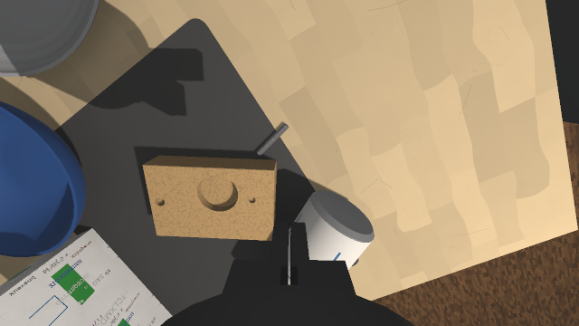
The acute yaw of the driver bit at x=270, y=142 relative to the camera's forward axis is 41 deg.
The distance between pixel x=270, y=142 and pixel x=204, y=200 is 8.6 cm.
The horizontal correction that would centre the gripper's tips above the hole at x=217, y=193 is 7.5 cm.
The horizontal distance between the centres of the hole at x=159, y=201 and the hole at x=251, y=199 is 8.8 cm.
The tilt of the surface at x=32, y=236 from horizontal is 58 deg.
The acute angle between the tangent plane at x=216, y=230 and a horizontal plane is 0 deg.
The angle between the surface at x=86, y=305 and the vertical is 0 deg.
